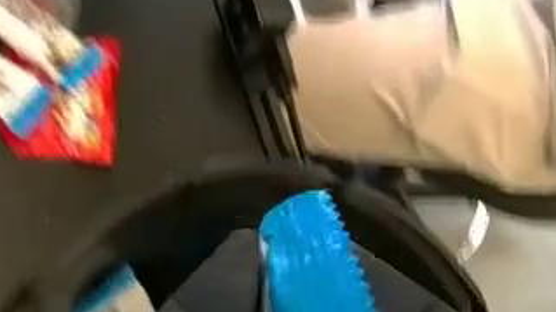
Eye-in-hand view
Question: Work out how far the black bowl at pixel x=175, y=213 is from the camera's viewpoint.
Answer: 8.3 in

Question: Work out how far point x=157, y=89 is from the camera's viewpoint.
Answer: 14.4 in

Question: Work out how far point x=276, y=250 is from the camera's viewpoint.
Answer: 3.5 in

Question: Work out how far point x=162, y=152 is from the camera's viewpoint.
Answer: 13.7 in

